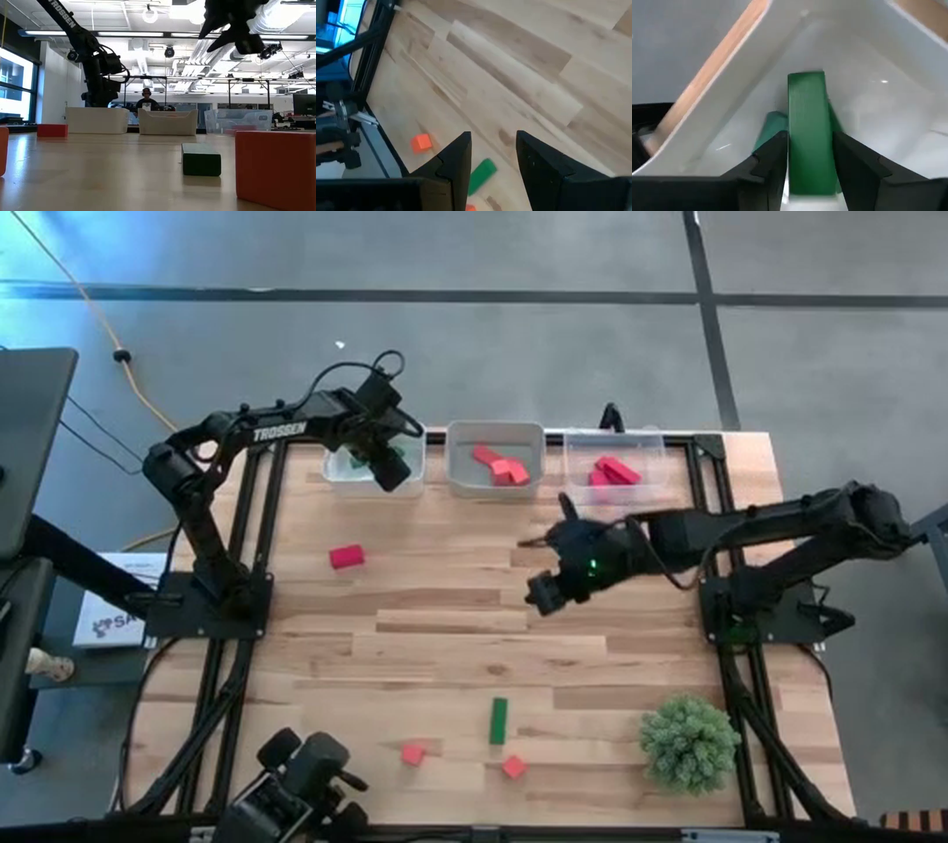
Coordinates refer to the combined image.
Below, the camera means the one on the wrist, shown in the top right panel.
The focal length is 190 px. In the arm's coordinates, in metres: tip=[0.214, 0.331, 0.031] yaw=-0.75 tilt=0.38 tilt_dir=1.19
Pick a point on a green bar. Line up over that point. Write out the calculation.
Green bar: at (809, 129)
Going straight down, the gripper lands at: (813, 140)
Error right in the picture ≈ -0.001 m
Error up in the picture ≈ 0.007 m
Picture right, in the arm's axes = (cos(yaw), sin(yaw)) = (cos(-0.75), sin(-0.75)) = (0.732, -0.682)
Picture up, in the arm's axes = (-sin(yaw), cos(yaw)) = (0.682, 0.732)
Move = error right · picture right + error up · picture up = -0.001 · (0.732, -0.682) + 0.007 · (0.682, 0.732) = (0.004, 0.006) m
Goal = tip + move = (0.214, 0.331) + (0.004, 0.006) = (0.218, 0.337) m
Distance to move = √(0.004² + 0.006²) = 0.007 m
Already lined up (within 0.02 m)? 0.007 < 0.02, so yes
